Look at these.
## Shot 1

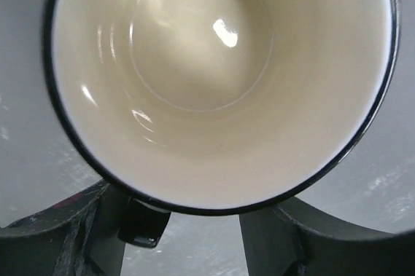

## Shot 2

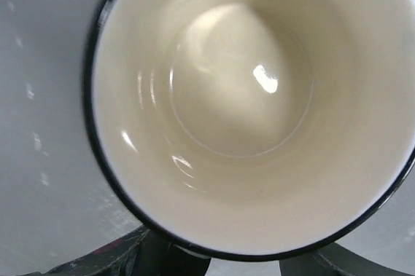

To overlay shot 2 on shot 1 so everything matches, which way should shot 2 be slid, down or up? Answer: up
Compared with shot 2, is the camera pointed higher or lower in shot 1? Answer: lower
